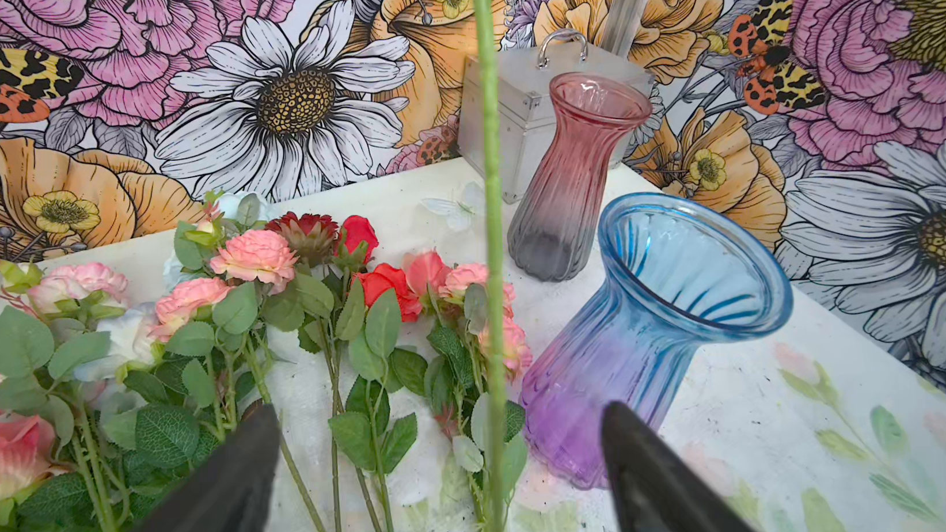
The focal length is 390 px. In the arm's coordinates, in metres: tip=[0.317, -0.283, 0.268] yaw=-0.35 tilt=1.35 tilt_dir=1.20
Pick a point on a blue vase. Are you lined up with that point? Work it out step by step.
Blue vase: at (696, 285)
Going straight down, the gripper lands: below the picture
Offset right in the picture ≈ 0.164 m
Offset up in the picture ≈ 0.117 m
Picture right, in the arm's axes = (cos(yaw), sin(yaw)) = (cos(-0.35), sin(-0.35)) = (0.939, -0.343)
Picture up, in the arm's axes = (-sin(yaw), cos(yaw)) = (0.343, 0.939)
Move = offset right * picture right + offset up * picture up = 0.164 * (0.939, -0.343) + 0.117 * (0.343, 0.939) = (0.194, 0.054) m
Goal = tip + move = (0.317, -0.283) + (0.194, 0.054) = (0.511, -0.229) m
Length of the move = sqrt(0.194^2 + 0.054^2) = 0.201 m
Lined up (within 0.02 m)? 0.201 >= 0.02, so no
